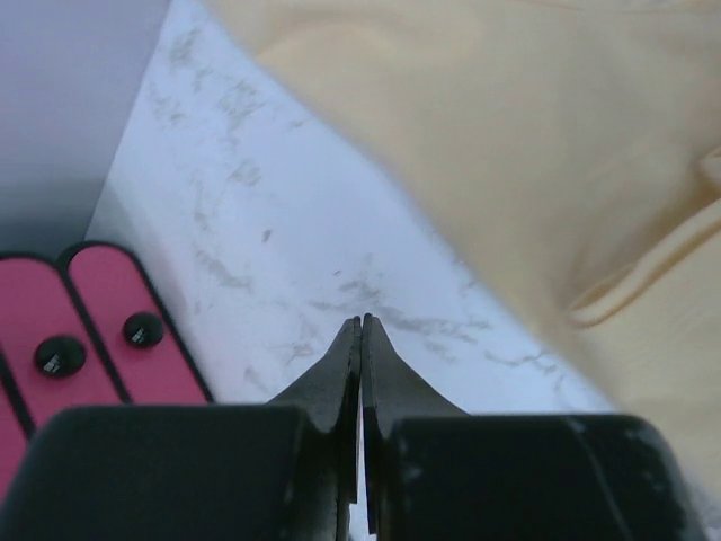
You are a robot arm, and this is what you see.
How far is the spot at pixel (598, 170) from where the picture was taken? 0.175 m
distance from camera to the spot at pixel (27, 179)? 0.355 m
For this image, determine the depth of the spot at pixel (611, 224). 0.177 m
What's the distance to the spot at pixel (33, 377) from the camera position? 0.295 m
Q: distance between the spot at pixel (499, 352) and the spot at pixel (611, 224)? 0.078 m
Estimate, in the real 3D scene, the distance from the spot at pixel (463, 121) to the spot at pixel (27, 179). 0.355 m
